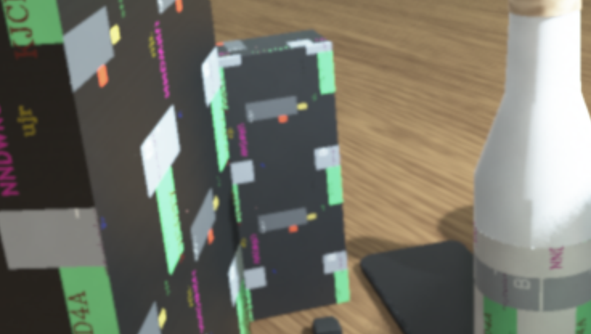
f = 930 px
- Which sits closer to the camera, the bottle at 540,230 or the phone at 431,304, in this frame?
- The bottle
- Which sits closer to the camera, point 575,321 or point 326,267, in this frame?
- Point 575,321
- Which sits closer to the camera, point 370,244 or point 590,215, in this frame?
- Point 590,215
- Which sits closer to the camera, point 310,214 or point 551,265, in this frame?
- Point 551,265
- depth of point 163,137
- About 36.1cm
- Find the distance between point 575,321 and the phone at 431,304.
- About 16.4cm
